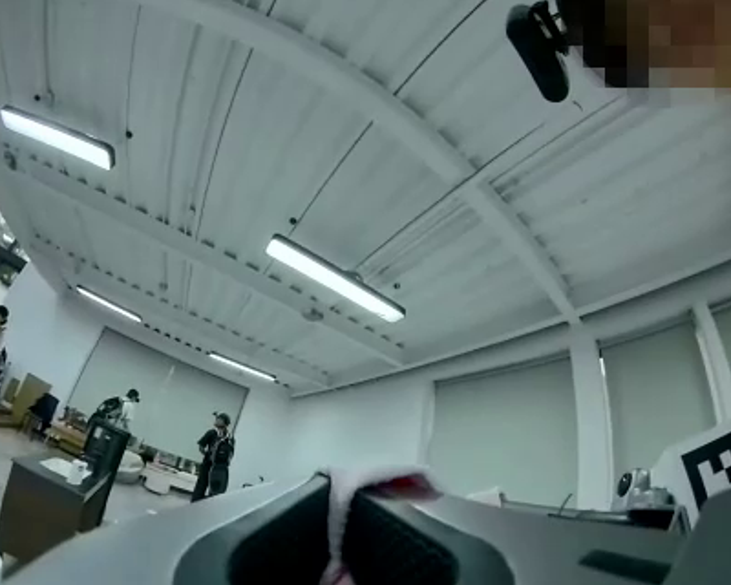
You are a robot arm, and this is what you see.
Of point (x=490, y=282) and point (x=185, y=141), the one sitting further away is point (x=490, y=282).
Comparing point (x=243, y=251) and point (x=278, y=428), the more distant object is point (x=278, y=428).
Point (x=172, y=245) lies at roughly 7.3 feet from the camera.
